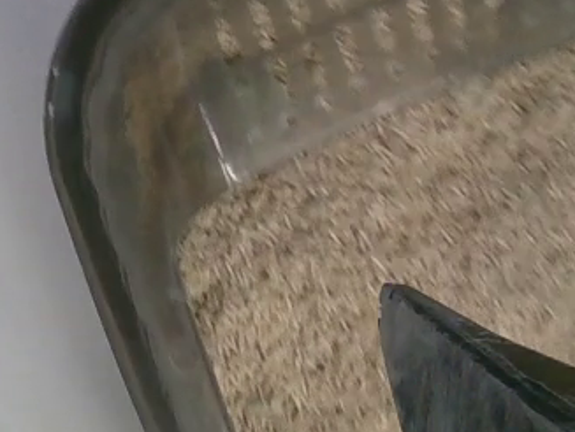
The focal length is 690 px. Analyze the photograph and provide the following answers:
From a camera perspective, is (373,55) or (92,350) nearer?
(373,55)

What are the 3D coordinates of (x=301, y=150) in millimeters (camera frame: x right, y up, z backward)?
(4, 23, -246)

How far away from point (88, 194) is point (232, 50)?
0.072 meters

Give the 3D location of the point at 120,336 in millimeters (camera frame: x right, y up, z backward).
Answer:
(-51, -37, -206)

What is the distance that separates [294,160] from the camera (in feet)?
0.807

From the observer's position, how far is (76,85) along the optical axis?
17.9 cm

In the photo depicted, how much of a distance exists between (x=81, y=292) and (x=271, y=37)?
12.3cm

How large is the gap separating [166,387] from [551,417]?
0.488 ft

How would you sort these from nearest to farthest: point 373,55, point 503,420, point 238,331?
point 503,420 < point 373,55 < point 238,331

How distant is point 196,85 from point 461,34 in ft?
0.303

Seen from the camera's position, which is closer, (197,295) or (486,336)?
(486,336)

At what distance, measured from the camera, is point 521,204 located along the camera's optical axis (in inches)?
10.35

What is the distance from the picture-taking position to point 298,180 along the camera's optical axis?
0.248m

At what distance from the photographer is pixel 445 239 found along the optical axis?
26.2cm

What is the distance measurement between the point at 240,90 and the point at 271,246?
0.189 feet

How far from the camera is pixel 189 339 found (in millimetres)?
242

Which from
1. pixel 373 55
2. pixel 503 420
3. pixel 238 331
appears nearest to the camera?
pixel 503 420

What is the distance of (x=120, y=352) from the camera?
8.23 inches

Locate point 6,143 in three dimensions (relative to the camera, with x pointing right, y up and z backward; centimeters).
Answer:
(-10.5, 2.7, -24.4)

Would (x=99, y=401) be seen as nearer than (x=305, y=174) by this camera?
No

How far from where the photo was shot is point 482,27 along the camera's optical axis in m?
0.244

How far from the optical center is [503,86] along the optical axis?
9.93 inches

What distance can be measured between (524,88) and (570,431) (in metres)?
0.192
